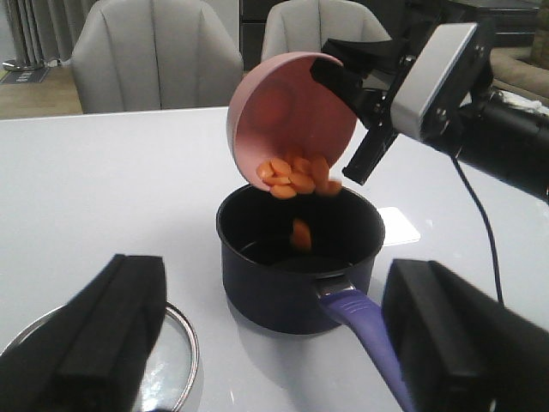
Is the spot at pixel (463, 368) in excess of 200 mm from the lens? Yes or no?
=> No
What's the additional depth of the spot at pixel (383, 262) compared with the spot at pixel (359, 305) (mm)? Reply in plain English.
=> That's about 181 mm.
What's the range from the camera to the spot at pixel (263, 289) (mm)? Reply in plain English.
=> That's 376 mm.
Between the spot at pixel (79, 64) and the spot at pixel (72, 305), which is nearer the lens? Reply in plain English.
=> Going with the spot at pixel (72, 305).
